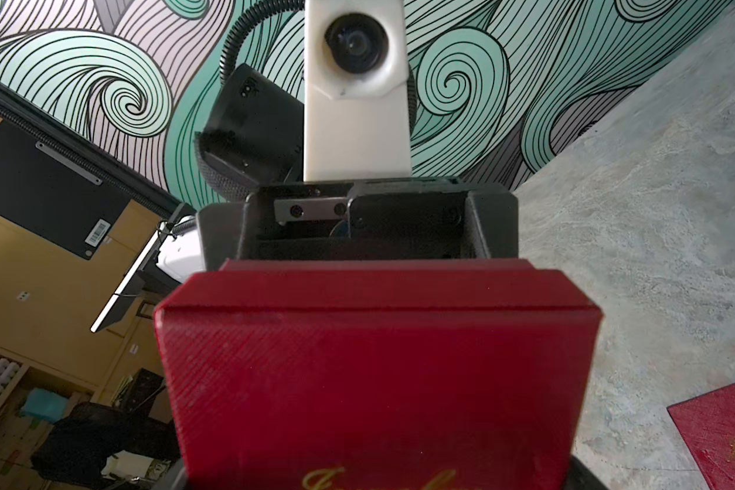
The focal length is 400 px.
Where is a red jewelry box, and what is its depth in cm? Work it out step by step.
Position in the image: (376, 390)
Endpoints: (178, 434), (572, 434)
Span in pixels = 572 - 178 = 394 px
True span: about 7.1 cm
Depth = focal length * true span / span in pixels = 400 * 7.1 / 394 = 7.2 cm
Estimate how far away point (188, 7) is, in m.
0.545
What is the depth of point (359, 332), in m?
0.065
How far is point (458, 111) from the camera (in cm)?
64.8
